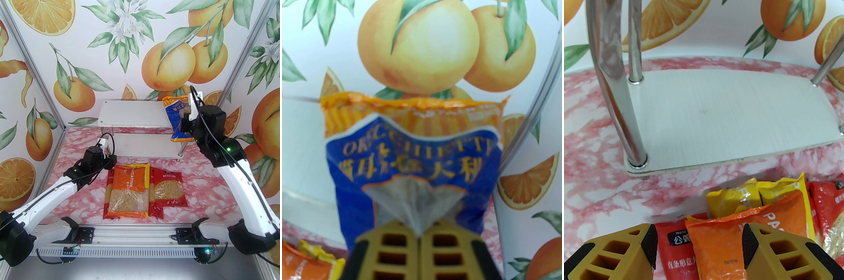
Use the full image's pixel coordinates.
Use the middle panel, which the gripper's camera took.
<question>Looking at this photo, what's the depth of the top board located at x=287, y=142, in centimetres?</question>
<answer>I'd estimate 23.7 centimetres.</answer>
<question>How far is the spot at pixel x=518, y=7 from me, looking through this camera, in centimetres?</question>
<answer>Its depth is about 30.8 centimetres.</answer>
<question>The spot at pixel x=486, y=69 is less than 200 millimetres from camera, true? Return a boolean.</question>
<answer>False</answer>
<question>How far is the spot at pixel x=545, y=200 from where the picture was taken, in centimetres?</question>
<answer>Estimated at 40.5 centimetres.</answer>
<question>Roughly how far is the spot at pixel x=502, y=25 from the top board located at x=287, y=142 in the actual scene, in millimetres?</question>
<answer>Just about 527 millimetres.</answer>
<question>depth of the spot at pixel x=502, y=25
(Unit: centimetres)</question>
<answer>It's 35.3 centimetres away.</answer>
